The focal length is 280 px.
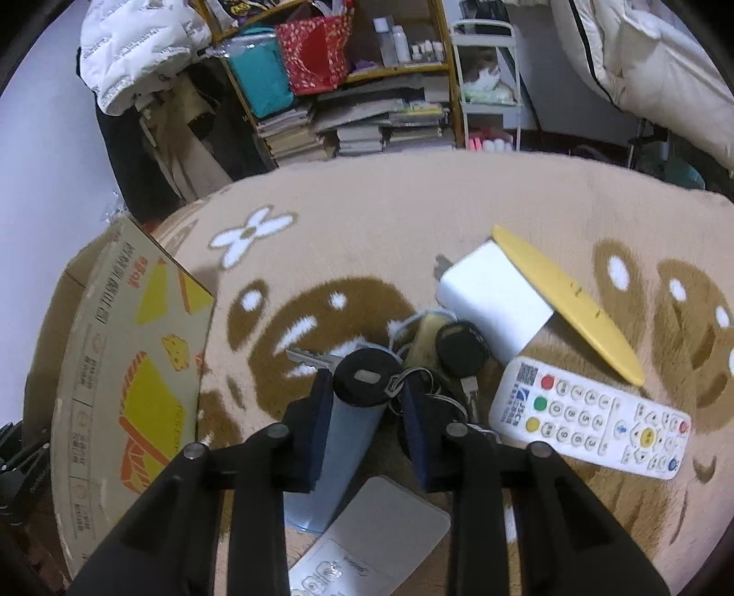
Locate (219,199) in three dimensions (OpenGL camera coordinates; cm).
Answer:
(-22.3, 16.0, -36.8)

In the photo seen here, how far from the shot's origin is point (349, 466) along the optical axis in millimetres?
125

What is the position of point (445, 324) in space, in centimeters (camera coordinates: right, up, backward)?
(4.4, -1.2, -15.5)

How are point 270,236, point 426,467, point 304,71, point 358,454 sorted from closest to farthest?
point 426,467
point 358,454
point 270,236
point 304,71

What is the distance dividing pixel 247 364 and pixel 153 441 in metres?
0.09

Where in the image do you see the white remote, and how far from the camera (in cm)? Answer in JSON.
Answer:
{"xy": [592, 417], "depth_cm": 10.4}

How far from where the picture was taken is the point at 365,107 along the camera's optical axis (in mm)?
779

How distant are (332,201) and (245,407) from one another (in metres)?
0.20

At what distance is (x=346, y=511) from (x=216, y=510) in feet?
0.26

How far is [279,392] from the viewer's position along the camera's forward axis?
6.66 inches

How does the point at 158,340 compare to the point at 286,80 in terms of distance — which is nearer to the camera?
the point at 158,340

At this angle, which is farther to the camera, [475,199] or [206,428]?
[475,199]

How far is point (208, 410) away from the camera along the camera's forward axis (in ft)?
0.56

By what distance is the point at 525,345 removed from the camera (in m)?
0.13

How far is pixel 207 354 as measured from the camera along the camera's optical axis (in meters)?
0.20

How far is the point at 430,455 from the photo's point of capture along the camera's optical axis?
0.07 metres

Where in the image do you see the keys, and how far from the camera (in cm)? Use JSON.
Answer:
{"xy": [367, 378], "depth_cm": 12.2}

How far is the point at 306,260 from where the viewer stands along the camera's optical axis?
0.738ft

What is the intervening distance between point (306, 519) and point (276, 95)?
97.8 cm
